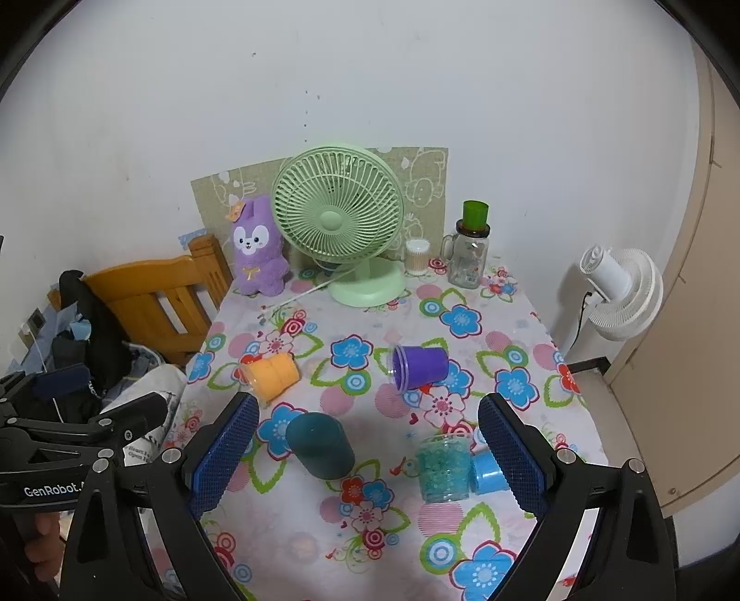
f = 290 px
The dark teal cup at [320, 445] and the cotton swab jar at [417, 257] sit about 19 inches from each other.
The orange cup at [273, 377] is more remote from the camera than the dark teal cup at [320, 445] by 5 inches.
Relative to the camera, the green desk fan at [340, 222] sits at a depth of 16 inches.
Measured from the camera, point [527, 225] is 26 inches away.
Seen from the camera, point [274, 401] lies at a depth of 17 inches.
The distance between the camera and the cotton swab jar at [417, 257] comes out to 25 inches.
